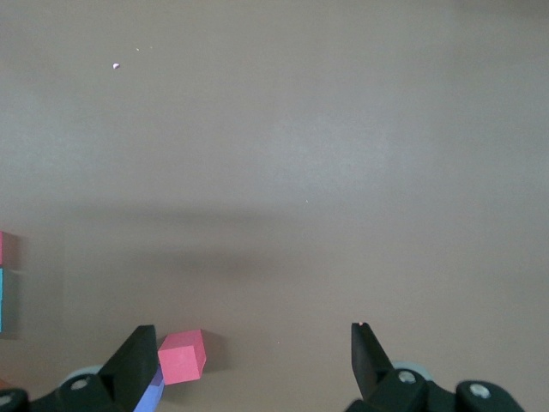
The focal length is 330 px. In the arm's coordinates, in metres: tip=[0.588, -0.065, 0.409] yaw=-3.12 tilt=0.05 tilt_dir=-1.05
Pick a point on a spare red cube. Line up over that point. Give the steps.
Spare red cube: at (182, 357)
Going straight down, the gripper lands at: (274, 225)
Error right in the picture: about -0.148 m
Error up in the picture: about -0.206 m
Picture right, in the arm's axes = (cos(yaw), sin(yaw)) = (cos(-3.12), sin(-3.12)) = (-1.000, -0.022)
Picture up, in the arm's axes = (-sin(yaw), cos(yaw)) = (0.022, -1.000)
Move = error right * picture right + error up * picture up = -0.148 * (-1.000, -0.022) + (-0.206) * (0.022, -1.000) = (0.143, 0.209) m
Goal = tip + move = (0.588, -0.065) + (0.143, 0.209) = (0.731, 0.144) m
Length of the move = sqrt(0.143^2 + 0.209^2) = 0.253 m
Lined up already (within 0.02 m)? 0.253 >= 0.02, so no
